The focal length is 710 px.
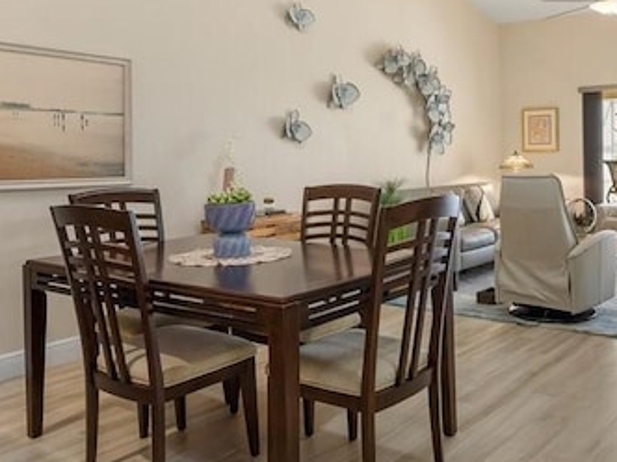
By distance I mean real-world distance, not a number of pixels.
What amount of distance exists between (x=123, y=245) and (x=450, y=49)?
6175mm

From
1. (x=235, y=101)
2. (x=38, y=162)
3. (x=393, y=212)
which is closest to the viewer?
(x=393, y=212)

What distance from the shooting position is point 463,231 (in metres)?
6.48

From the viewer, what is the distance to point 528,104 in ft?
28.4

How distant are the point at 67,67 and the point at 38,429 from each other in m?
2.06

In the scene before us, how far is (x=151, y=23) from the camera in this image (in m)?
4.60

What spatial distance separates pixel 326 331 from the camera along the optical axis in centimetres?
302

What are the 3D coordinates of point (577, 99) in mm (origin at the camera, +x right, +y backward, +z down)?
(3206, -8248, -1577)

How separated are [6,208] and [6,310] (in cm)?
55

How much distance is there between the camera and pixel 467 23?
26.6 feet

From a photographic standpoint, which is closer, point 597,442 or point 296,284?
point 296,284

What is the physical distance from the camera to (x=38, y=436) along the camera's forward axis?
3.07m

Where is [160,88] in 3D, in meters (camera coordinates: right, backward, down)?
(-0.93, -4.69, -0.91)

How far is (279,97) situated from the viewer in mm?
5583

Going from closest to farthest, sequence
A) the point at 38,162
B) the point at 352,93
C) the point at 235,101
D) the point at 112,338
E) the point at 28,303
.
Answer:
the point at 112,338, the point at 28,303, the point at 38,162, the point at 235,101, the point at 352,93

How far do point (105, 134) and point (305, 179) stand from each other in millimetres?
1905

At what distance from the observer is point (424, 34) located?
24.0 ft

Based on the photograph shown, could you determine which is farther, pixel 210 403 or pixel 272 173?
pixel 272 173

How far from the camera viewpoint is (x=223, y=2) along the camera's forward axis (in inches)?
200

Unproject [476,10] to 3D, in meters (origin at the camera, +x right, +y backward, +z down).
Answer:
(1.99, -8.27, -2.60)

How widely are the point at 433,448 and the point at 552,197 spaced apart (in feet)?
7.73

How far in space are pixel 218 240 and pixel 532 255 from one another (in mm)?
2534

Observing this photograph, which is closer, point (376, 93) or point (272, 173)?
point (272, 173)
